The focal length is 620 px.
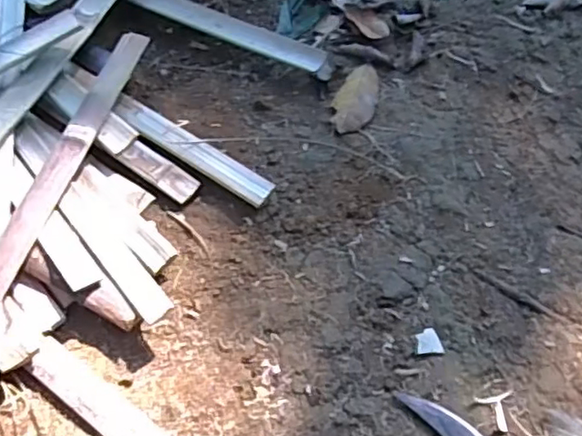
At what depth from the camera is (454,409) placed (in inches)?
23.06

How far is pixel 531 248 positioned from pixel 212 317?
362mm

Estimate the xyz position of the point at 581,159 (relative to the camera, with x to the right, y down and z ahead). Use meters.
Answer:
(0.370, -0.074, 0.775)

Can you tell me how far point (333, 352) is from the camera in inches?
24.20

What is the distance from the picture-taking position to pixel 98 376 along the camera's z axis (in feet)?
1.935

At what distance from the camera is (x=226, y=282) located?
649mm

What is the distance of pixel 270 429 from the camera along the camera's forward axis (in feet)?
1.876

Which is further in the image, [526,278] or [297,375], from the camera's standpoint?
[526,278]

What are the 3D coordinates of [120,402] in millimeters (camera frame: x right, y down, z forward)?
(-153, 166, 577)

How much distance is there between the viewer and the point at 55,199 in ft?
2.105

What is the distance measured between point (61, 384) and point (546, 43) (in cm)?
77.8

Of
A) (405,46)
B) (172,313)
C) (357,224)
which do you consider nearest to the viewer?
(172,313)

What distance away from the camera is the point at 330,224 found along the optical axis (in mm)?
694

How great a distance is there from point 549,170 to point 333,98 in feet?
0.938

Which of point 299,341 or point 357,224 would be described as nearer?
point 299,341

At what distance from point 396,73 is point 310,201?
248 millimetres

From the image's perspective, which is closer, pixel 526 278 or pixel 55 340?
pixel 55 340

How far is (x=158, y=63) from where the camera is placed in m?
0.807

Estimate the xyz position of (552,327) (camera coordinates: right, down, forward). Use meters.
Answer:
(0.270, 0.113, 0.643)

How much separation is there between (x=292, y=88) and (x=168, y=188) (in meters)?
0.221

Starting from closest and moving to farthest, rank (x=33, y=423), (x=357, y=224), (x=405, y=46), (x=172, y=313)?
(x=33, y=423) → (x=172, y=313) → (x=357, y=224) → (x=405, y=46)

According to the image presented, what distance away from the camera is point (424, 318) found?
2.088ft

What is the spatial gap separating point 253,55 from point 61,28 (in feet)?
0.793
